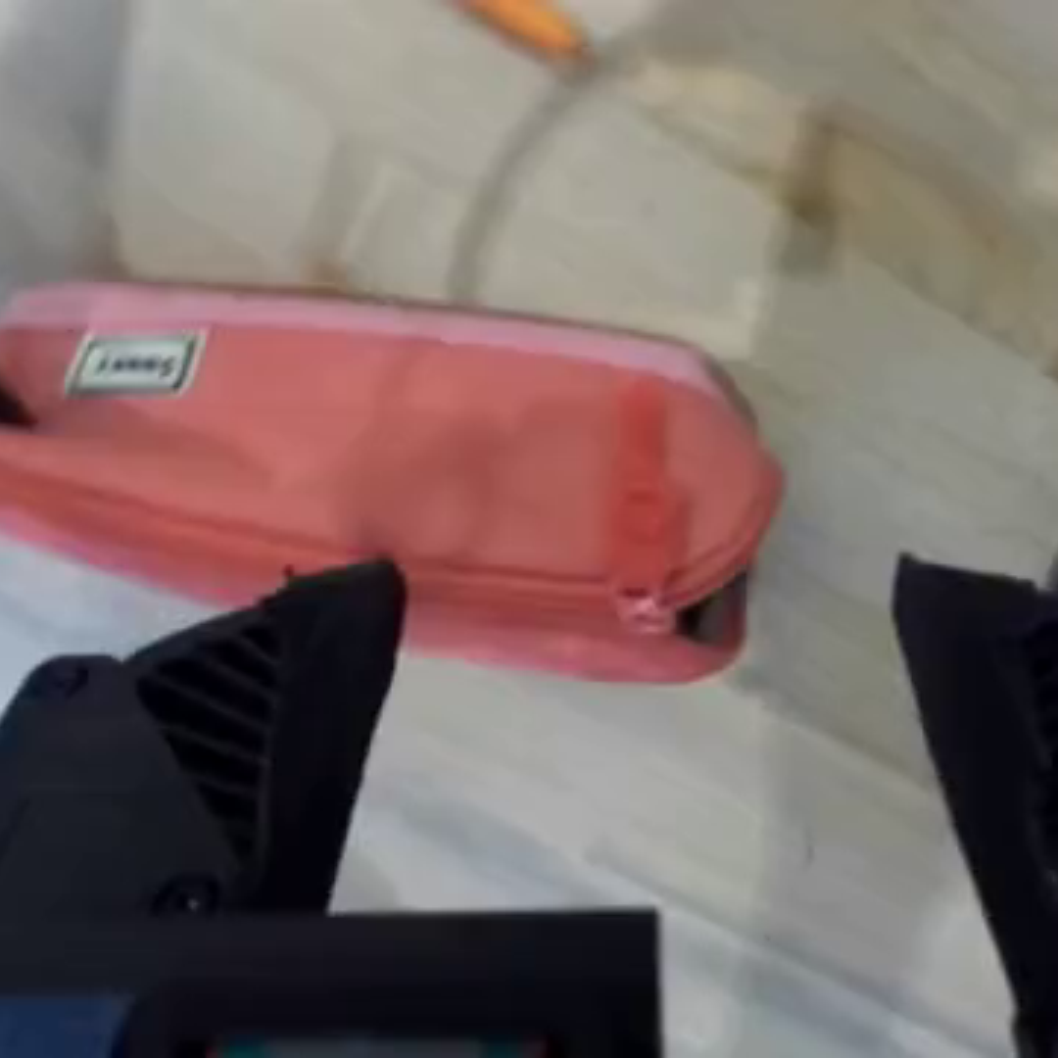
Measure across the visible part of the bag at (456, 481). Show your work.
Real span ≈ 19.1 cm
Endpoints: (32, 415), (761, 530)
Span in pixels = √((761 − 32)² + (530 − 415)²) = 738 px
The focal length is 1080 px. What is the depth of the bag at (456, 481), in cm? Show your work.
Depth = focal length × real span / span in pixels = 1080 × 19.1 / 738 = 28.0 cm
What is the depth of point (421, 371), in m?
0.282
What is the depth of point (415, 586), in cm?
25.7
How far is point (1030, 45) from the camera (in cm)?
28.5
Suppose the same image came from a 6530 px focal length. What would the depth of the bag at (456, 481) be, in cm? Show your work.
Depth = focal length × real span / span in pixels = 6530 × 19.1 / 738 = 169.0 cm
